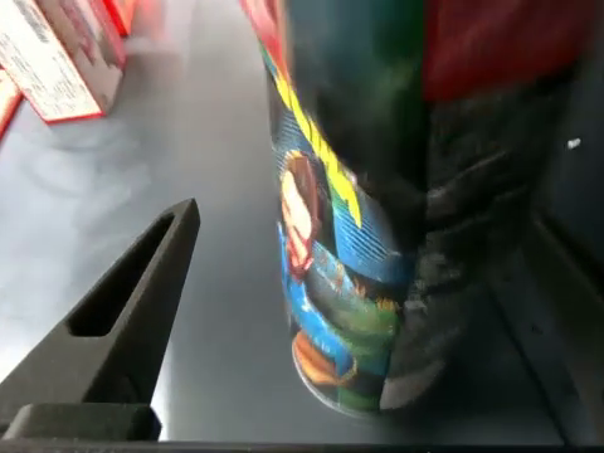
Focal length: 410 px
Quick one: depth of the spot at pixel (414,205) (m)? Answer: approx. 0.078 metres
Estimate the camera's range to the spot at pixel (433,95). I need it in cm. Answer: approx. 6.3 centimetres
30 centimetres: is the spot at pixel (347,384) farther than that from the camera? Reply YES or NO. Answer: NO
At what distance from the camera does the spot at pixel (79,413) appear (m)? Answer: approx. 0.063 metres
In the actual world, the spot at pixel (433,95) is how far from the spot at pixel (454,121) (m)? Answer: approx. 0.007 metres
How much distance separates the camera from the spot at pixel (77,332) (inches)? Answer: approx. 3.2 inches
